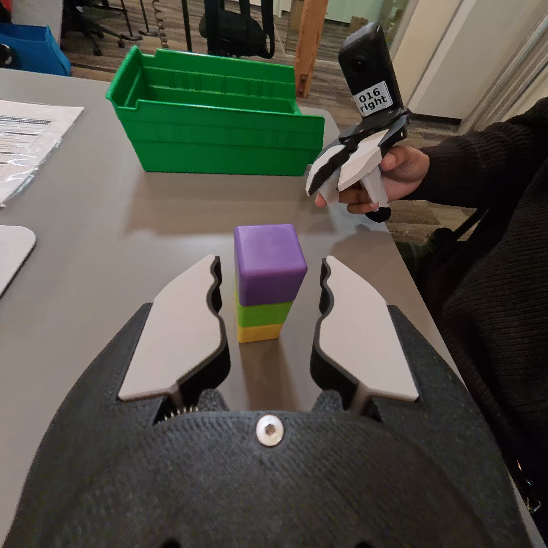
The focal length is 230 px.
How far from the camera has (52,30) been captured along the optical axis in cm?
199.3

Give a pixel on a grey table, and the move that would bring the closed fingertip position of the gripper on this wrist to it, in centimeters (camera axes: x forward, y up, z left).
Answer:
[89,237], offset (13.7, 3.5, 22.5)

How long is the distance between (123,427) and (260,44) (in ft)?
7.646

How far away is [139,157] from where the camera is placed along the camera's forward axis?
0.342 meters

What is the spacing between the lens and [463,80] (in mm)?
2327

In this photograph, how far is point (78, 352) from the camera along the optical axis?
209 millimetres

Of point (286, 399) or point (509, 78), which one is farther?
point (509, 78)

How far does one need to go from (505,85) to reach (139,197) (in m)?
3.459

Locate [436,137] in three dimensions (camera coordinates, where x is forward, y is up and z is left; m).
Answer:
(2.434, 1.446, -1.721)

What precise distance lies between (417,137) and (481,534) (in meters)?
3.071

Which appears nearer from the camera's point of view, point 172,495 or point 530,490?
point 172,495

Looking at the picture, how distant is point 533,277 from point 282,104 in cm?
49.9

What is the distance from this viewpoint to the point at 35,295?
23.3 centimetres

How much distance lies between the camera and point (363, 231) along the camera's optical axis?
0.357m

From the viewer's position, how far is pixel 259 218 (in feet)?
1.123

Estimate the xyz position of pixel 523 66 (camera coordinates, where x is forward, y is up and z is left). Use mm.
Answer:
(2032, 1833, -2209)

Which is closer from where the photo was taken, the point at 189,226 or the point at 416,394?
the point at 416,394

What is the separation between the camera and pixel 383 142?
22.3 cm
